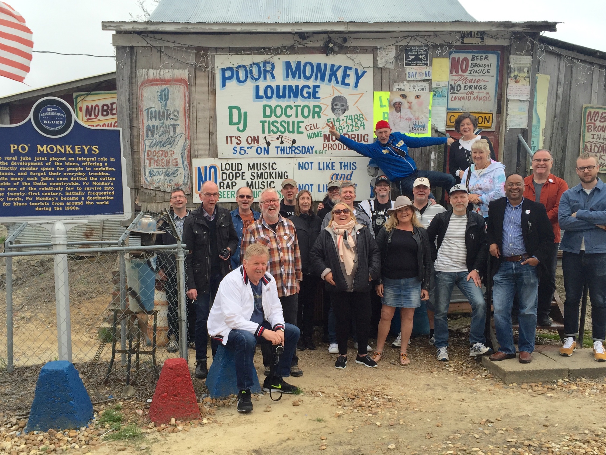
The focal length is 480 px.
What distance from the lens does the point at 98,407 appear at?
13.9ft

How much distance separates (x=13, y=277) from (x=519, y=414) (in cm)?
1112

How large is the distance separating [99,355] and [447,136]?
573 centimetres

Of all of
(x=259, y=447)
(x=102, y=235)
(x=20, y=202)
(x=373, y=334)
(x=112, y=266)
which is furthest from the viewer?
(x=112, y=266)

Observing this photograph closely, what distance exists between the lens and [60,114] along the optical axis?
4445mm

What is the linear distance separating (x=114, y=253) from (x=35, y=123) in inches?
192

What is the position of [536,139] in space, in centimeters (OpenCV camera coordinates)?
(391, -148, 810)

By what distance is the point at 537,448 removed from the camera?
364 cm

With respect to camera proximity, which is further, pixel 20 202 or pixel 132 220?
pixel 132 220

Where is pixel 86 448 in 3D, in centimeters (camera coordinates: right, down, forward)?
(-164, 168, 359)

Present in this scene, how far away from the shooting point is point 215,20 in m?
7.29

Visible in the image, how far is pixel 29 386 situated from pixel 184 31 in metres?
5.03

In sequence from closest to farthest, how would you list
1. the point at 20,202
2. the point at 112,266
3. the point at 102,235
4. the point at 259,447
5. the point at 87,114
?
the point at 259,447
the point at 20,202
the point at 102,235
the point at 112,266
the point at 87,114

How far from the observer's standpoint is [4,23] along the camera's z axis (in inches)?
226

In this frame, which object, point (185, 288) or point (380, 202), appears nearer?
point (185, 288)

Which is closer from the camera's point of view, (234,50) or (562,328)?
(562,328)

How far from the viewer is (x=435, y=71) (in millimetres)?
7357

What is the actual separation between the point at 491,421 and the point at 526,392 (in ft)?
2.96

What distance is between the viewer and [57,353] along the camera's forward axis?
5929mm

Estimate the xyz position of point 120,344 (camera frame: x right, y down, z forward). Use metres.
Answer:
(-2.27, 1.45, 5.88)

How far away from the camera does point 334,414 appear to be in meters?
4.20

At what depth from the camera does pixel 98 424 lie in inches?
156

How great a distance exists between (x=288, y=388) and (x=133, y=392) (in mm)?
1478
